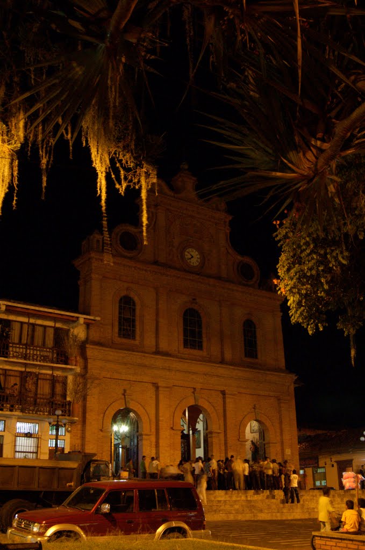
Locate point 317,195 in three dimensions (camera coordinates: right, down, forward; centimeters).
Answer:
(128, -75, 573)

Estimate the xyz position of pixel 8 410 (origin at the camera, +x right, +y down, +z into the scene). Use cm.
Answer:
(-625, 485, 2164)

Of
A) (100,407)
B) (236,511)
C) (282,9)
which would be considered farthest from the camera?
(100,407)

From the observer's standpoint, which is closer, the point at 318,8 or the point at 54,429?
the point at 318,8

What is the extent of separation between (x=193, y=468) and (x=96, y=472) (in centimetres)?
811

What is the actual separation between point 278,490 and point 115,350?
856 centimetres

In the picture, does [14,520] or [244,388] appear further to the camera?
[244,388]

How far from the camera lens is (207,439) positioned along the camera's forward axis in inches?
1090

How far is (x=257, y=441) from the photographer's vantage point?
2983 centimetres

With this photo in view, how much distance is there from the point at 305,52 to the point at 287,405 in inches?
1050

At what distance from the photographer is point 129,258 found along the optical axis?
90.2 feet

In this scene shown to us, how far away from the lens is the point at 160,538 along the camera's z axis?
32.4ft

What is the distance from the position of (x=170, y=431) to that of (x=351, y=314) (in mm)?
16383

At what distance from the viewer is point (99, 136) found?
5.54 meters

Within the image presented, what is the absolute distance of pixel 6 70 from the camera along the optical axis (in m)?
5.98

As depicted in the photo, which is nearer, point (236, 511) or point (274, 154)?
point (274, 154)

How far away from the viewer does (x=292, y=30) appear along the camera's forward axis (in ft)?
15.0

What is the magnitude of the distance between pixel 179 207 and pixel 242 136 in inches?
943

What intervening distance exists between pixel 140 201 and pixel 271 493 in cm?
1367

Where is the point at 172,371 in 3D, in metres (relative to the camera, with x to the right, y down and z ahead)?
(-0.43, 4.34, 26.98)

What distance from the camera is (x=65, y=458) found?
16.2m

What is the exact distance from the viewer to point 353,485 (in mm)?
19594

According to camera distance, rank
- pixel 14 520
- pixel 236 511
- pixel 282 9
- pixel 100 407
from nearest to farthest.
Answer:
pixel 282 9 → pixel 14 520 → pixel 236 511 → pixel 100 407
